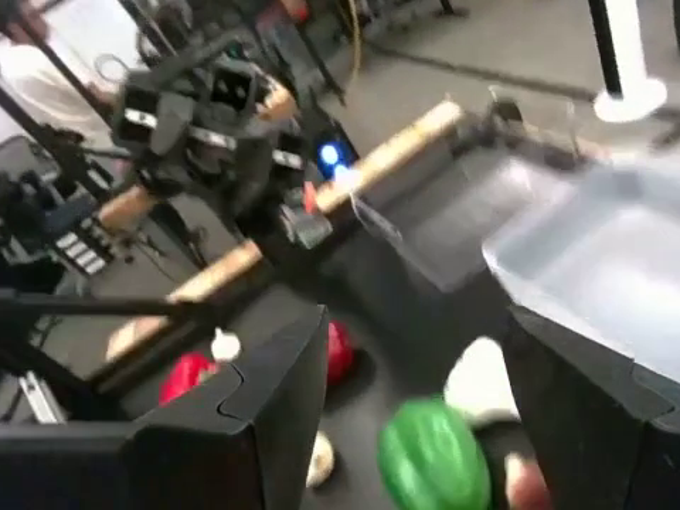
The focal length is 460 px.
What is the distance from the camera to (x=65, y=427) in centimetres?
3.8

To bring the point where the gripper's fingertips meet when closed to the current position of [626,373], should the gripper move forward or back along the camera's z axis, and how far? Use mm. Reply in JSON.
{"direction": "back", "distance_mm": 40}

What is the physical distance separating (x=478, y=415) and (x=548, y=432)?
0.30 m

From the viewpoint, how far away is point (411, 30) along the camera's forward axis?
475.5 centimetres

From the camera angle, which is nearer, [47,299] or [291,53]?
[47,299]

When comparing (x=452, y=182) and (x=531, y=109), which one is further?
(x=531, y=109)

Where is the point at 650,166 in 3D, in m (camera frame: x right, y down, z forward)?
(0.290, -0.083, 0.404)

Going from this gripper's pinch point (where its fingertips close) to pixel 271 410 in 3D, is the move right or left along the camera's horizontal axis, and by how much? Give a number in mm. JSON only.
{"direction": "left", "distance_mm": 30}

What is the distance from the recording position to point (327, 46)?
4615 mm

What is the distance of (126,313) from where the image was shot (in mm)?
665

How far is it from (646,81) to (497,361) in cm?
230.0

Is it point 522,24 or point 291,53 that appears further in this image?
point 291,53

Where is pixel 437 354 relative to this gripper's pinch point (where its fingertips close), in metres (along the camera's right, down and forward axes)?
(0.076, 0.080, 0.342)

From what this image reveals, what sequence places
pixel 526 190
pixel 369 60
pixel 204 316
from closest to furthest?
pixel 526 190 → pixel 204 316 → pixel 369 60

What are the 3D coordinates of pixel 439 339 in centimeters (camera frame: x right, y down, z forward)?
(10.2, 8.6, 46.3)

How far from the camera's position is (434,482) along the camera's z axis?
30.1cm

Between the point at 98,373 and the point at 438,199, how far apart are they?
58.6 centimetres

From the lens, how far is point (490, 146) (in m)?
0.68

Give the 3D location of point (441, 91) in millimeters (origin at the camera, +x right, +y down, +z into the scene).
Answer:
(724, -1166, 3231)

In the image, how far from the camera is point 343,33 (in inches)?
183.06

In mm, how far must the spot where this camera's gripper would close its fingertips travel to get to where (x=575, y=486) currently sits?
44

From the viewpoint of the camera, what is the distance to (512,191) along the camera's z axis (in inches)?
22.57

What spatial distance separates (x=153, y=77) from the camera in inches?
19.48

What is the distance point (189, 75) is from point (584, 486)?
51.8cm

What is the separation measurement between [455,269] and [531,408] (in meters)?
0.45

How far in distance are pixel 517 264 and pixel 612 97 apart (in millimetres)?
2074

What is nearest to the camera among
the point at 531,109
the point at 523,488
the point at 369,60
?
the point at 523,488
